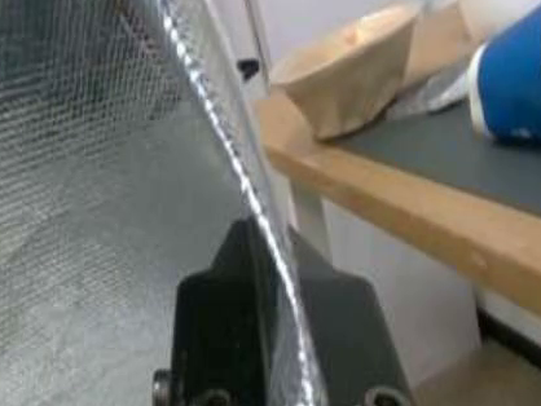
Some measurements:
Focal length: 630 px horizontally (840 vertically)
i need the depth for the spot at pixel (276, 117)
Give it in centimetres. 87.4 cm, roughly.
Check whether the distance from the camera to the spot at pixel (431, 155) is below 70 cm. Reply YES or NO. YES
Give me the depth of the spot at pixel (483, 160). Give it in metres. Depth: 0.462 m.
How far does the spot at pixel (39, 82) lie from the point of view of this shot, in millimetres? Maybe 156 mm.
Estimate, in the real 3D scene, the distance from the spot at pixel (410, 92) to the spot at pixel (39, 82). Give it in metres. Around 0.574 m.
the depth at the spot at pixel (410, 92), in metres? The spot at pixel (410, 92) sits about 0.689 m away.
